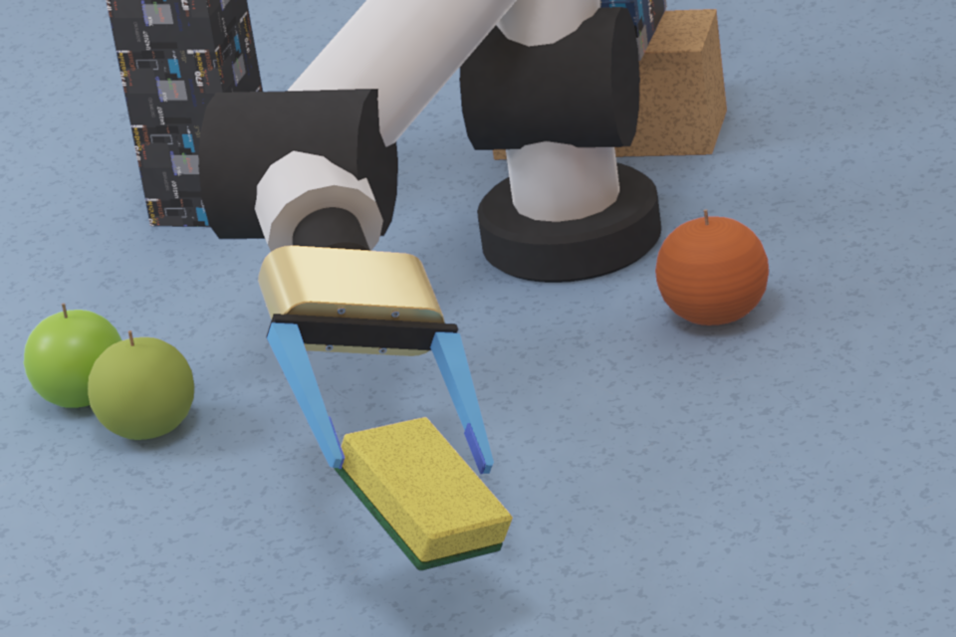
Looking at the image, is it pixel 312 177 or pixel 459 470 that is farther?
pixel 312 177

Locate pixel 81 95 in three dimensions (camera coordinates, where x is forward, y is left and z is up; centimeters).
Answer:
(264.2, 31.1, 17.5)

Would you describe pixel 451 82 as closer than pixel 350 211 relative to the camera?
No

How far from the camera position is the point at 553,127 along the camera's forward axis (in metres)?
2.22

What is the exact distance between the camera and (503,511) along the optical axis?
1875mm

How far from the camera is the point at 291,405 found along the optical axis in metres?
2.16

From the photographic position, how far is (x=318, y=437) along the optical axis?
1906 millimetres

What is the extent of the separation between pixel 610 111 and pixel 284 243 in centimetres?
26.2

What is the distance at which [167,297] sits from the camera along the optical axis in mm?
2314

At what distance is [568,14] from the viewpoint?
2.20 m

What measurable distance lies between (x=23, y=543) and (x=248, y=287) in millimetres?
330

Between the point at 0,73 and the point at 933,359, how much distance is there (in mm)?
925

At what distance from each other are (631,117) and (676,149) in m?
0.15

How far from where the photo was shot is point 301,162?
2061 millimetres

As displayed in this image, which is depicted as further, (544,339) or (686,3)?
(686,3)

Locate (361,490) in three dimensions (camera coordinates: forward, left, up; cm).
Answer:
(188.8, 6.5, -9.6)

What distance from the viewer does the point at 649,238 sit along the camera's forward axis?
2.27 metres
